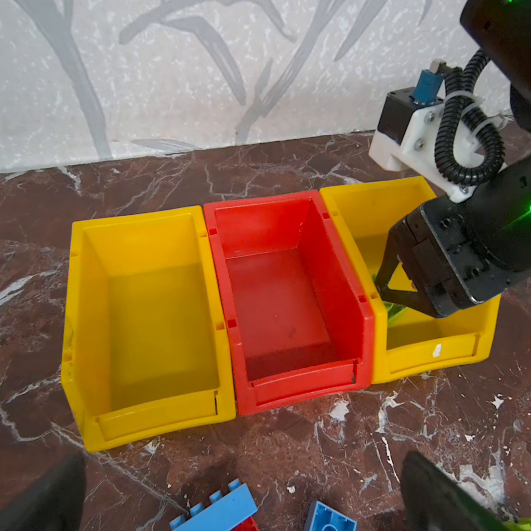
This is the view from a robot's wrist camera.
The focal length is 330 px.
Prompt: can u tell if the red bin at column 297, row 310 is left or right of gripper
Response: Right.

Prompt: The yellow bin at column 146, row 358: left or right of the hand?
Response: Left.

Prompt: Tell me whether the jaws would still fall short of the yellow bin at column 146, row 358 once pushed 440 mm along their axis. (yes/no)
Response: No.

